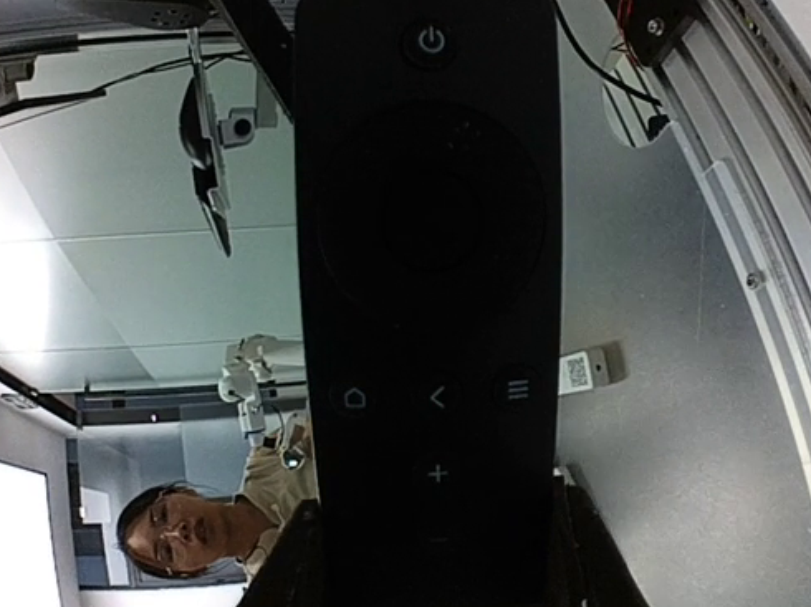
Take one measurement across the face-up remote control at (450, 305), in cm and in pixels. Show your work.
Physical span ≈ 3.7 cm
Opposite edges: (302, 305), (560, 305)
Apparent span = 560 − 302 = 258 px
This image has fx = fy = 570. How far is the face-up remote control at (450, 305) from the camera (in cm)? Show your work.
Depth = focal length × physical span ÷ apparent span = 570 × 3.7 ÷ 258 = 8.2 cm
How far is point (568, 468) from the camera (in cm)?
55.9
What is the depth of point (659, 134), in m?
0.413
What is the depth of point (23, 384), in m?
2.571
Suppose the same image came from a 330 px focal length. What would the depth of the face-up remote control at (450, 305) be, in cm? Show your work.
Depth = focal length × physical span ÷ apparent span = 330 × 3.7 ÷ 258 = 4.7 cm
